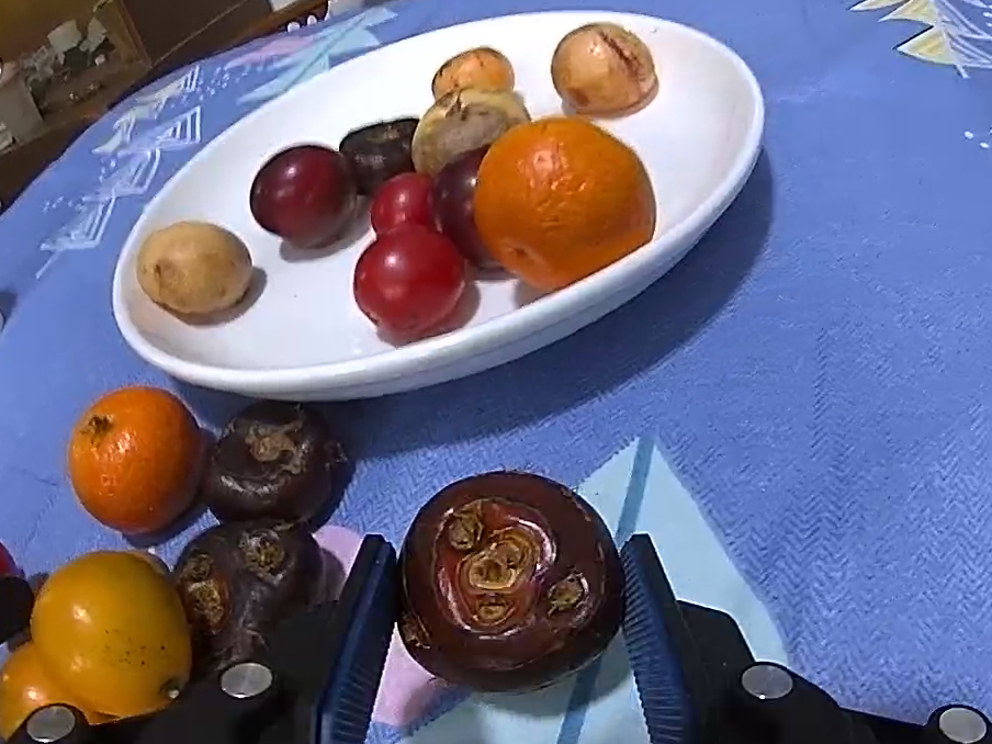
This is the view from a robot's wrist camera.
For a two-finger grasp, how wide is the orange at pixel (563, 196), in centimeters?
4.5 cm
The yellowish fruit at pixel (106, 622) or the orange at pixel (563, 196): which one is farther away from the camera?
The orange
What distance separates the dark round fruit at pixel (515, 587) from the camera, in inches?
4.3 in
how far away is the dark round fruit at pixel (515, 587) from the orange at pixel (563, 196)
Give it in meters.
0.090 m
